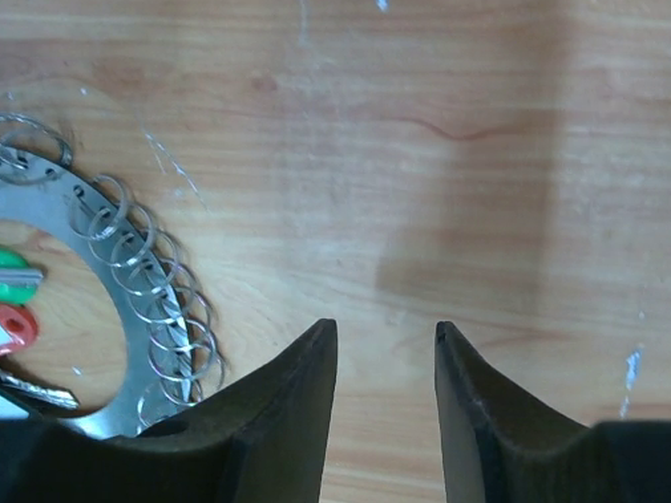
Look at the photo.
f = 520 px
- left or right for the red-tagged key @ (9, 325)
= left
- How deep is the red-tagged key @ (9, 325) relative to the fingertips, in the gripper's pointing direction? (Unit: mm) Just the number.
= 33
